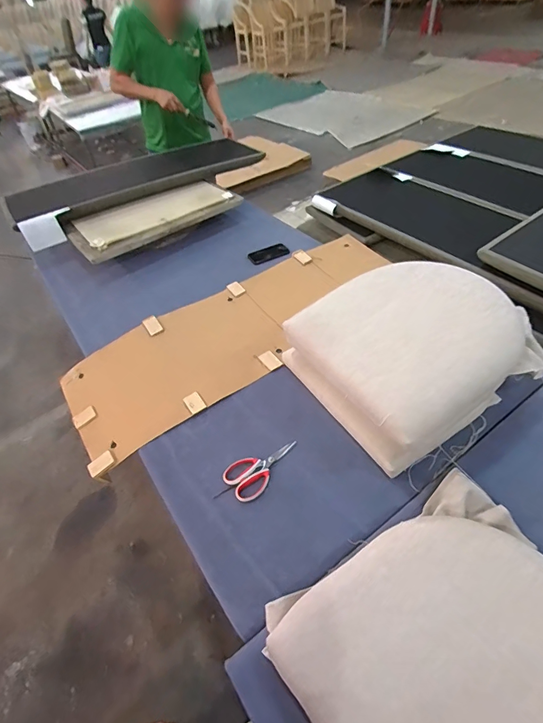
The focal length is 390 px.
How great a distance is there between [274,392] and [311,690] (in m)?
0.646

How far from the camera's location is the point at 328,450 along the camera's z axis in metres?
0.952

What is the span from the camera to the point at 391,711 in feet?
1.824

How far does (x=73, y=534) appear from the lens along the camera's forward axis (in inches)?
66.20

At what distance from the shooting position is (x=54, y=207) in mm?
1694

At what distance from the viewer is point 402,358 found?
0.844m

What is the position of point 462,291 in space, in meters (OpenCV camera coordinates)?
(0.454, -0.166, 0.928)

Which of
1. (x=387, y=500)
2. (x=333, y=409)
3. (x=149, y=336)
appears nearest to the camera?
(x=387, y=500)

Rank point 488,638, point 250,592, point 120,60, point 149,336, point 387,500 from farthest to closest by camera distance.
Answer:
1. point 120,60
2. point 149,336
3. point 387,500
4. point 250,592
5. point 488,638

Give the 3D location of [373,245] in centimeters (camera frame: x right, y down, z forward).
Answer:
(42.0, -47.7, 160.3)

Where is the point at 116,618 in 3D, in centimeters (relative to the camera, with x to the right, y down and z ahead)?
(-57.3, 95.0, 144.4)

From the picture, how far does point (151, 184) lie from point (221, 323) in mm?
908

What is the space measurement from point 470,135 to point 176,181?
1.618m

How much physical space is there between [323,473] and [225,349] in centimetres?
61.3

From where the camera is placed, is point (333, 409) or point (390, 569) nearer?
point (390, 569)

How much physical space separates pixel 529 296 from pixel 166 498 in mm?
1131

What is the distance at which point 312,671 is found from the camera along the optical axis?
597mm

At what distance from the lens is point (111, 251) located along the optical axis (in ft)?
5.024

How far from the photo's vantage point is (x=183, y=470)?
3.015 feet

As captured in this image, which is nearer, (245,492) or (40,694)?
(245,492)

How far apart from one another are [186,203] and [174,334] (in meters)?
0.770

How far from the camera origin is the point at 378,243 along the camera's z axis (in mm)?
1596
